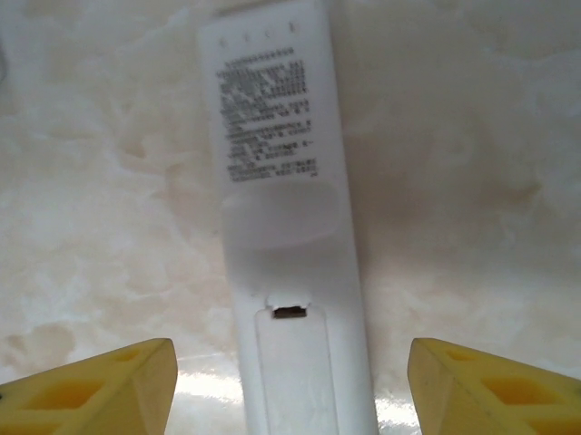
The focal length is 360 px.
At what distance from the camera does the battery cover at (293, 372) appear?
[1] 6.3 cm
[2] 47.3 cm
[3] 24.2 cm
[4] 12.4 cm
4
Does the spot at (112, 247) lie farther from the camera than the spot at (297, 333)?
[1] No
[2] Yes
2
Find the real distance, not the image one, between the battery cover at (293, 372) and the remote at (281, 208).
[1] 1.7 cm
[2] 5.7 cm
[3] 0.9 cm
[4] 3.1 cm
2
Which one is deeper in the image, the spot at (116, 129) or the remote at (281, 208)?
[1] the spot at (116, 129)
[2] the remote at (281, 208)
1
From the camera's viewpoint, is the spot at (408, 62) closer in than the spot at (170, 121)?
[1] No
[2] Yes
2
How far is the spot at (520, 130) from where the picture was taken?
[1] 12.3 cm
[2] 1.3 cm
[3] 5.9 cm
[4] 2.8 cm
1
What's the distance to the spot at (166, 32) from the camera position?
[1] 7.9 cm
[2] 2.2 cm
[3] 14.7 cm
[4] 4.2 cm
3
Quick check: how far is the spot at (520, 130) from the spot at (408, 62)?
[1] 2.2 cm
[2] 1.0 cm
[3] 4.6 cm
[4] 0.5 cm
3
